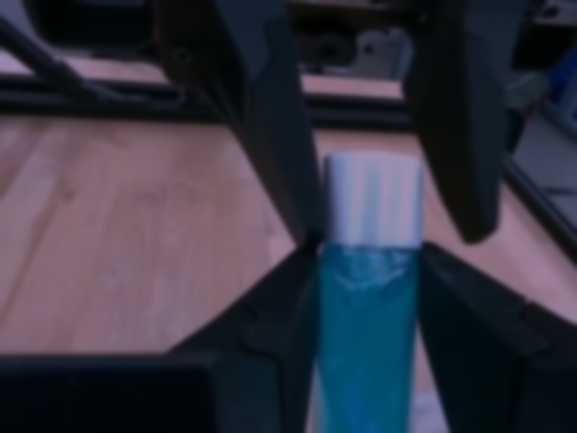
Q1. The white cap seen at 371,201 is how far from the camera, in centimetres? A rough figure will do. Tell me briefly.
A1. 10 cm, roughly.

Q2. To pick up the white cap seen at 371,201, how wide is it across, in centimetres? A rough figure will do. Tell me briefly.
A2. roughly 2 cm

